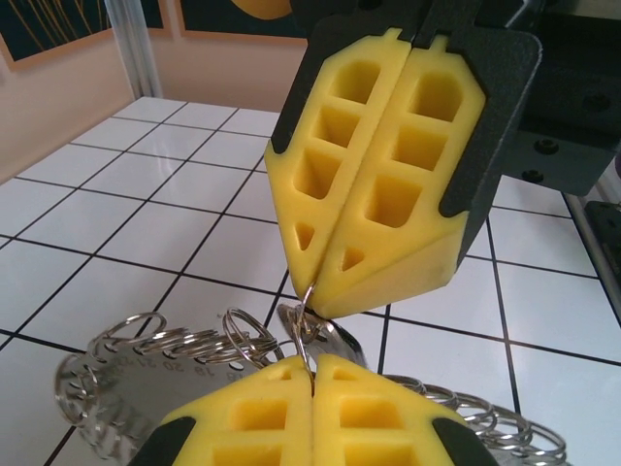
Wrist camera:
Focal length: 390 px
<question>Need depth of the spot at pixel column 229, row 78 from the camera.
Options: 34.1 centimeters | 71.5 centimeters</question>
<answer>71.5 centimeters</answer>
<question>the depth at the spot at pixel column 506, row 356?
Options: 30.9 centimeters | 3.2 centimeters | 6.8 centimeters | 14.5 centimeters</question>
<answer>30.9 centimeters</answer>
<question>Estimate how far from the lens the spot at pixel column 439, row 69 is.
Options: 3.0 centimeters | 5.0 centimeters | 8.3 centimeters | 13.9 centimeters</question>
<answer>8.3 centimeters</answer>
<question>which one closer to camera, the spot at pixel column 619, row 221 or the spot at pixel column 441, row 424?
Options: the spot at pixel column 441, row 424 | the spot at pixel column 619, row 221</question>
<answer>the spot at pixel column 441, row 424</answer>
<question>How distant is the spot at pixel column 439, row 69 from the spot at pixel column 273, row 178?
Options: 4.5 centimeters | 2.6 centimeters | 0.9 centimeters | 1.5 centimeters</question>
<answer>4.5 centimeters</answer>
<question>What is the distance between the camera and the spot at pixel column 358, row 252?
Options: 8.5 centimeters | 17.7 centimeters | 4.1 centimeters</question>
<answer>8.5 centimeters</answer>
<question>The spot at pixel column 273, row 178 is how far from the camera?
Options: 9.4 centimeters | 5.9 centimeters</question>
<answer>9.4 centimeters</answer>
